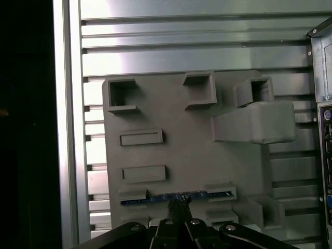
(1) From where the camera is, is the grey fixture at x=181, y=150 the more distant one compared to the point at x=34, y=199?
Solution: no
(2) Could you tell me how far apart the grey fixture at x=181, y=150 and the slatted metal table at x=181, y=52 really are? No need to be exact.
Solution: Close to 14 cm.
(3) I'd like the distance from the camera to the slatted metal table at x=181, y=52. No need to be exact.
Solution: 28 cm, roughly.
(4) Estimate the real-world distance between the point at x=143, y=115 and the point at x=226, y=100. No need to be exact.
Solution: Around 11 cm, point to point.
(5) Estimate depth: the point at x=181, y=59. No need to be exact.
Solution: It's about 28 cm away.
